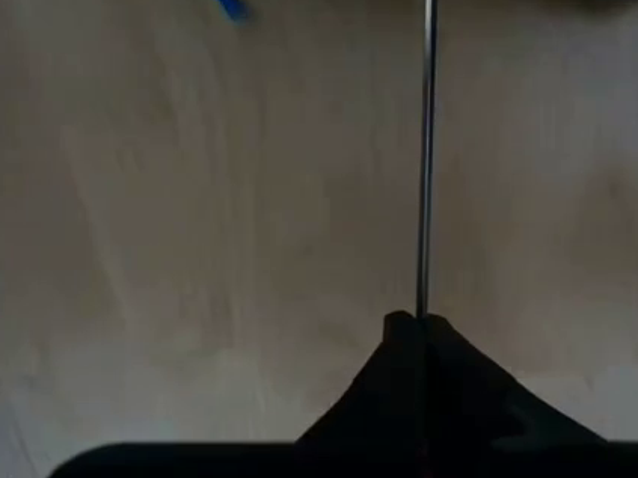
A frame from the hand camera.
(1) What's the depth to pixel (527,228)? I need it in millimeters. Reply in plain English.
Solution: 139 mm.
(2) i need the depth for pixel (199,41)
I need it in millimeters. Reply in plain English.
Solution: 153 mm from the camera.
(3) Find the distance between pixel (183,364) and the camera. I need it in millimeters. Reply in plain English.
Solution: That's 182 mm.
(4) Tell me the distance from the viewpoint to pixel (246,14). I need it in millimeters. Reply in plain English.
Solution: Estimated at 147 mm.
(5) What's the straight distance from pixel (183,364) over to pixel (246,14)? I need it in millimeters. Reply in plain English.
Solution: Straight line: 120 mm.
